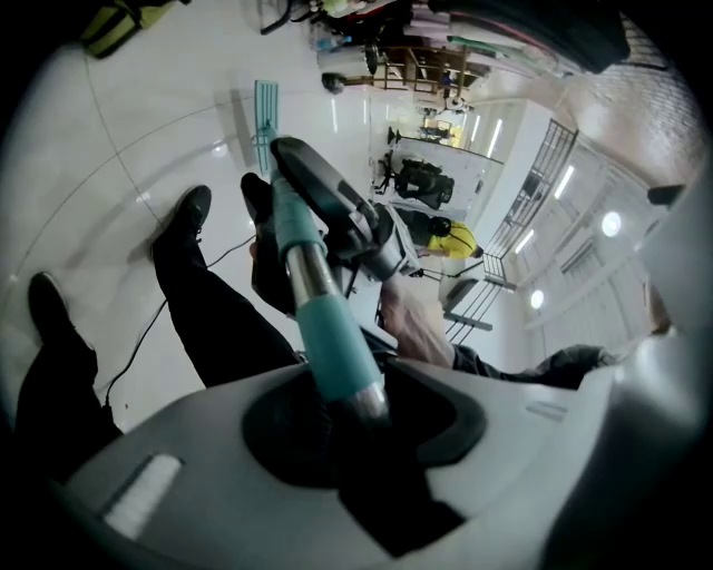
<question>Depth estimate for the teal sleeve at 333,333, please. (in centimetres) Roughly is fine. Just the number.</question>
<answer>8</answer>
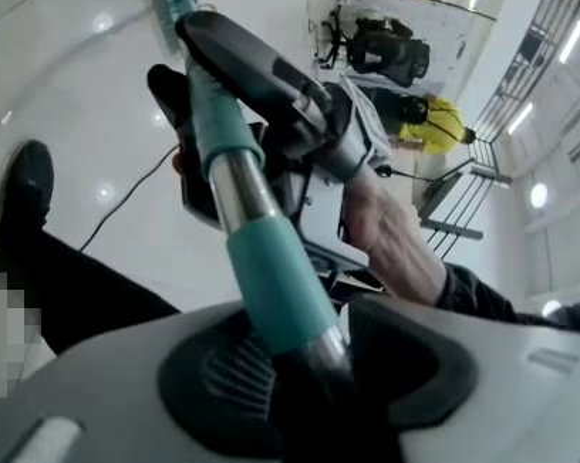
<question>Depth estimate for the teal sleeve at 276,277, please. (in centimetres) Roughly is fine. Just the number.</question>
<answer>9</answer>
